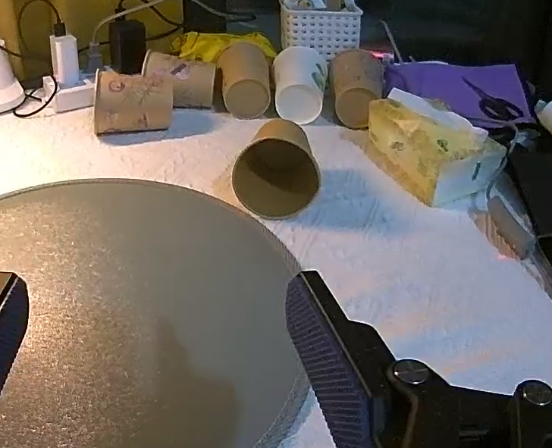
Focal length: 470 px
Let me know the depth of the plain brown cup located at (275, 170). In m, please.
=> The camera is 0.406 metres from the plain brown cup located at (275, 170).
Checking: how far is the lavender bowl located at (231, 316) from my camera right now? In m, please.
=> I don't see any lavender bowl in this image.
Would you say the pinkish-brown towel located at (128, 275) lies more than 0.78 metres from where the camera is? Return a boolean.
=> I don't see any pinkish-brown towel in this image.
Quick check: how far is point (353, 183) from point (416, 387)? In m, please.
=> About 0.364 metres.
